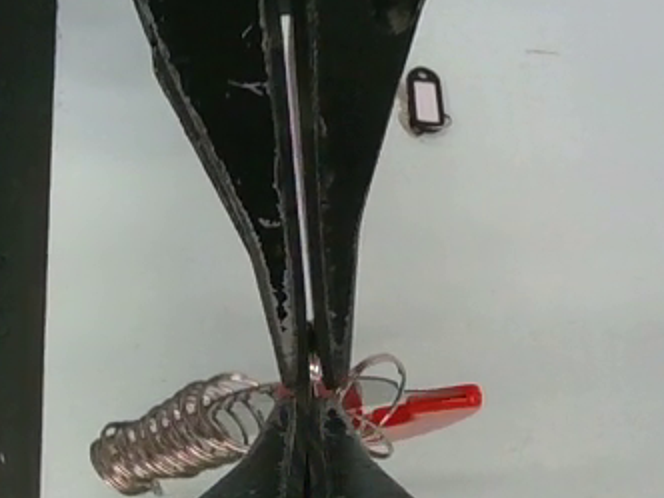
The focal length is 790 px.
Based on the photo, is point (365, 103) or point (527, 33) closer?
point (365, 103)

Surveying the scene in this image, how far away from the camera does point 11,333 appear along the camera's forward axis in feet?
1.24

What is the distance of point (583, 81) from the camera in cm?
54.4

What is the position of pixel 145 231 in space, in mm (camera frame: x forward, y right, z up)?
(415, -99, 9)

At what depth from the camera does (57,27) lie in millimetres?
450

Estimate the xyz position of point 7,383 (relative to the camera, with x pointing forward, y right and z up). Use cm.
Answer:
(36.8, -15.7, -6.4)

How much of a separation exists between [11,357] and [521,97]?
35.1 centimetres

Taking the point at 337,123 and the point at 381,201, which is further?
the point at 381,201

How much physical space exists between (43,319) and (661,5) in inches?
19.19

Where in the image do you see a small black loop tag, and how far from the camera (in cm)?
(427, 99), 49.3 cm

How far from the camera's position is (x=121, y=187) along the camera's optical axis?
0.42 metres

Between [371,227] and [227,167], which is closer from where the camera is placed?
[227,167]

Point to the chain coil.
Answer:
(177, 433)

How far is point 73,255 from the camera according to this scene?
400mm

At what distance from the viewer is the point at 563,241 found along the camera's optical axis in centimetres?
48.8

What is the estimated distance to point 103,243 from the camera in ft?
1.33

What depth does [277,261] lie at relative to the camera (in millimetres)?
140

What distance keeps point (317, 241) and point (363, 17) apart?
1.57 inches

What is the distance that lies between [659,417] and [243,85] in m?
0.42
